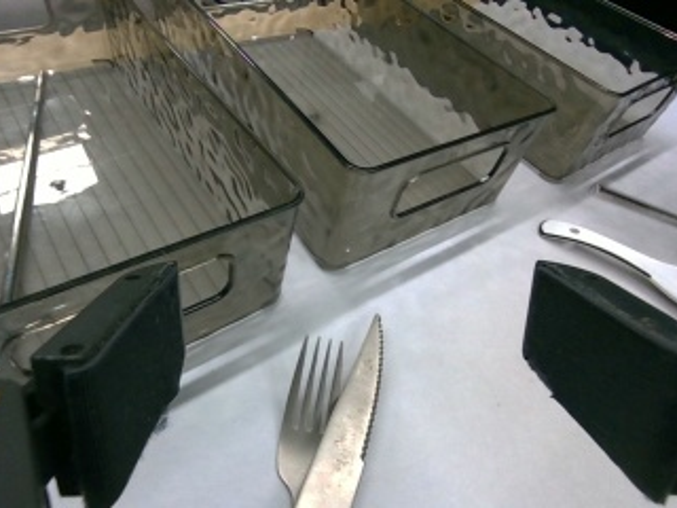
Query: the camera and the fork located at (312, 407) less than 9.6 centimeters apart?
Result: No
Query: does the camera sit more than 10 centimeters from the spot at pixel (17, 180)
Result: Yes
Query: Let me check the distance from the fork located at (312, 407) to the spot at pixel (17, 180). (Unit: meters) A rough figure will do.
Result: Roughly 0.21 meters in a straight line.
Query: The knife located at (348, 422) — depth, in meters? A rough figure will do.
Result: It's 0.20 meters away.
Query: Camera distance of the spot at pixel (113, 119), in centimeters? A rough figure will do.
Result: The depth is 31 centimeters.
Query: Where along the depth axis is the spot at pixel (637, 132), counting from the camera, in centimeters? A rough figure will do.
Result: 40 centimeters or so.
